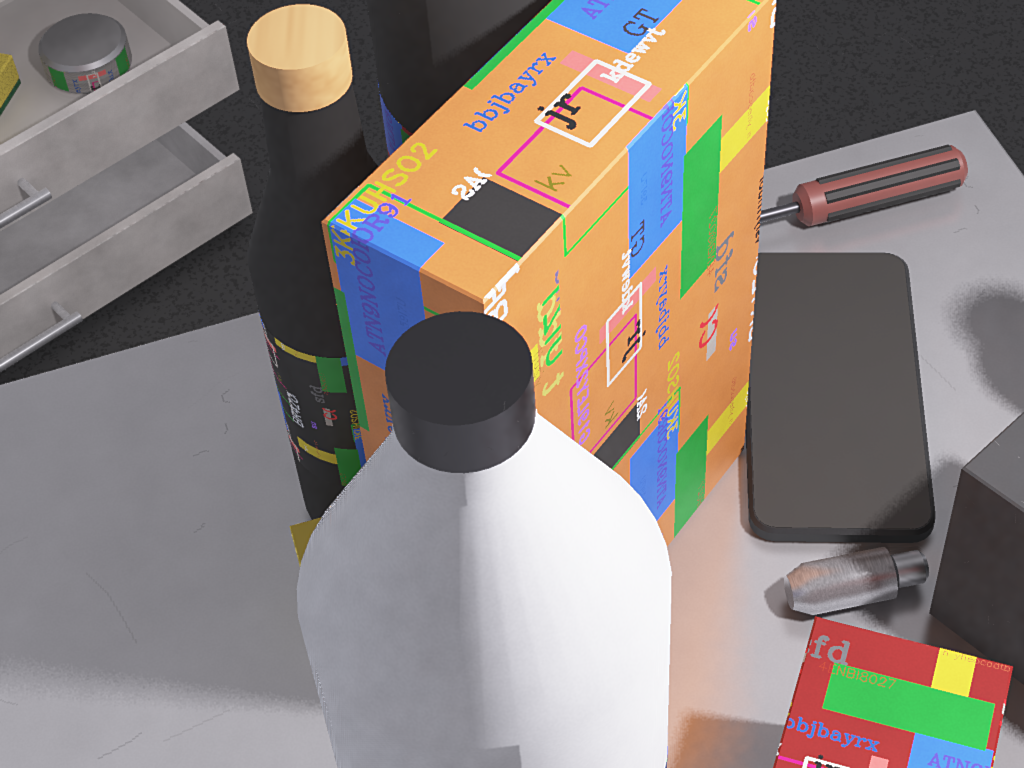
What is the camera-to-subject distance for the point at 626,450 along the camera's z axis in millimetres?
638

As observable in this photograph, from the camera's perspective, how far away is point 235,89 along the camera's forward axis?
180.4 cm

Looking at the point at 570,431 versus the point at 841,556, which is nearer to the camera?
the point at 570,431

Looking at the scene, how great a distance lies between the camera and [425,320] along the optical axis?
0.389 m

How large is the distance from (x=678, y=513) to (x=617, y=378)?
0.422 ft

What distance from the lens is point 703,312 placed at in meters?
0.641

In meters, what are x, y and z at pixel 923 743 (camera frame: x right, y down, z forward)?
(0.127, 0.111, 0.583)

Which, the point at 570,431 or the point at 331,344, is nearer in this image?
the point at 570,431

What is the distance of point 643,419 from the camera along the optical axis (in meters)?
0.638

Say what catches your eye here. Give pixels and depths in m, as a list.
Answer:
- box [585, 232]: 0.532 m
- screwdriver [875, 186]: 0.814 m

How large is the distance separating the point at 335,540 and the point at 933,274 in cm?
44.7

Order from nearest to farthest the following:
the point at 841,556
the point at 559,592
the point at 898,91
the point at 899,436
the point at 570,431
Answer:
the point at 559,592
the point at 570,431
the point at 841,556
the point at 899,436
the point at 898,91

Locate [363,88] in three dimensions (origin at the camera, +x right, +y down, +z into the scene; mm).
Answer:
(-166, -331, 2105)

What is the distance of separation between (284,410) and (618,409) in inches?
5.51

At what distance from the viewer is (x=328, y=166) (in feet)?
1.944

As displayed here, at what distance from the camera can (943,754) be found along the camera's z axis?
58.0 cm

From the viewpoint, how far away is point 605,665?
0.416 m

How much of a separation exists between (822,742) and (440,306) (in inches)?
7.50
